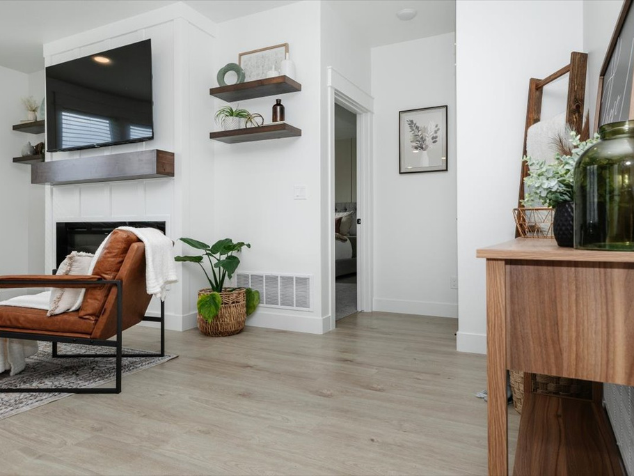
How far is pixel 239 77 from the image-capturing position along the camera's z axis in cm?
364

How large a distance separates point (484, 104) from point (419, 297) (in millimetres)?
1998

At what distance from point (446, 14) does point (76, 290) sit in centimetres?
347

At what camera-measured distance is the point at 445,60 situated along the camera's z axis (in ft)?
13.1

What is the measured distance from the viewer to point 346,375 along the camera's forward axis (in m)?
2.40

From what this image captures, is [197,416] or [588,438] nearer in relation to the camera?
[588,438]

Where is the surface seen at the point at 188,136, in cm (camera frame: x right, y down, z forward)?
(-108, -85, 364)

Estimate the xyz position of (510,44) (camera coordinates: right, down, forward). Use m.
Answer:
(1.22, -1.21, 2.68)

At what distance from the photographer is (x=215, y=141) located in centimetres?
391

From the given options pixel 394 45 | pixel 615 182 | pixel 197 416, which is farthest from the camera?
pixel 394 45

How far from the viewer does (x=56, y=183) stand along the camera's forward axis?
4123 mm

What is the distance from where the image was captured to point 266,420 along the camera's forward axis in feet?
6.03

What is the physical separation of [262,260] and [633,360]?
313cm

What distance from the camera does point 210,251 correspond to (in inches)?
132

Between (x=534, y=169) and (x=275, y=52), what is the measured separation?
2.94 meters

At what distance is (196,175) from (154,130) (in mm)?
541

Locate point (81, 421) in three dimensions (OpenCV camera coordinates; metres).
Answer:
(-1.00, 0.78, 1.85)

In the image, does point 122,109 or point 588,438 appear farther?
point 122,109

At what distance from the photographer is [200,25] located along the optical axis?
147 inches

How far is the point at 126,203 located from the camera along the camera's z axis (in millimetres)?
3911

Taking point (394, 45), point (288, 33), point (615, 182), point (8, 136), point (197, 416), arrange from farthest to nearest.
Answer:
point (8, 136) > point (394, 45) > point (288, 33) > point (197, 416) > point (615, 182)

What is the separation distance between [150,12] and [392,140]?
2439 millimetres

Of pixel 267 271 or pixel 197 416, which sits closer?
pixel 197 416
